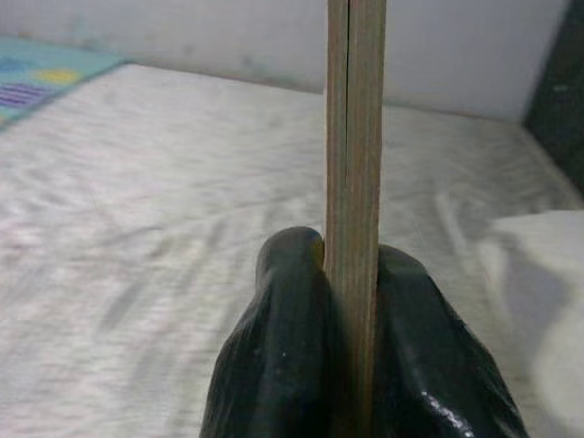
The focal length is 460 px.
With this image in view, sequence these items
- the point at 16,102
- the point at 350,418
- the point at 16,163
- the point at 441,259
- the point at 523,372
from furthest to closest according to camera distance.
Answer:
1. the point at 16,102
2. the point at 16,163
3. the point at 441,259
4. the point at 523,372
5. the point at 350,418

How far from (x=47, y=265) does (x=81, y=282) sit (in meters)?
0.06

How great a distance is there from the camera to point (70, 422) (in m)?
0.45

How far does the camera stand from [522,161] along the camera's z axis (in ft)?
3.72

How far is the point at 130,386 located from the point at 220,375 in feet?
1.58

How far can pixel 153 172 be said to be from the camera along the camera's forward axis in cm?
89.2

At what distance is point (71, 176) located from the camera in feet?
2.79

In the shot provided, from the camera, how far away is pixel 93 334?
0.55 metres

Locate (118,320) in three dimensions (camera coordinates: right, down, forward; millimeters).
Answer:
(-213, 125, 568)

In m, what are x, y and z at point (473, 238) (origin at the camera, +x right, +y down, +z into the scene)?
(0.328, 0.036, 0.817)

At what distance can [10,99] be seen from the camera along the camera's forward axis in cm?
111.2

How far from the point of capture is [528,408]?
521 mm

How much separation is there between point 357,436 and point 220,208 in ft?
2.45

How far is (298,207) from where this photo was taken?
0.84 m

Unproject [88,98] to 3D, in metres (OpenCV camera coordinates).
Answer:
(-0.512, -0.303, 1.179)

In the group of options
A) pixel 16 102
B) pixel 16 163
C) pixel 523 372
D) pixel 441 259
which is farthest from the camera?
pixel 16 102

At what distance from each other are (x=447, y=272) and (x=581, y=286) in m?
0.23

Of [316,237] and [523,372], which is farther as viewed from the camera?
[523,372]

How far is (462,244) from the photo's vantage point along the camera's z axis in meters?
0.80

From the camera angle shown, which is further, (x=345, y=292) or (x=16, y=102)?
(x=16, y=102)

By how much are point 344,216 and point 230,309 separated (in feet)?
1.79

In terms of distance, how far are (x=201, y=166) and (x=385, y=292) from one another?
88.2cm

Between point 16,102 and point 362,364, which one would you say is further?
point 16,102
